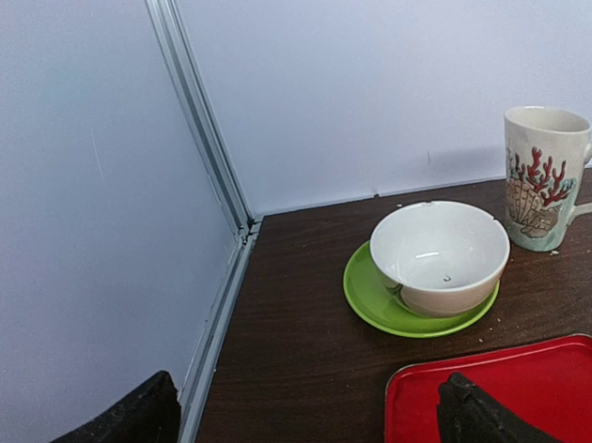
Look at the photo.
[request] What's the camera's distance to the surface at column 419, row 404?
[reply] 19.1 centimetres
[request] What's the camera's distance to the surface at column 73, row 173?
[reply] 21.3 centimetres
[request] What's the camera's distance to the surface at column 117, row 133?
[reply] 27.3 centimetres
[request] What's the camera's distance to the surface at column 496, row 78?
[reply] 36.3 centimetres
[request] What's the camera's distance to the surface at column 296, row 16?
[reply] 36.3 centimetres
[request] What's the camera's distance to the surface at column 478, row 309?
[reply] 22.3 centimetres
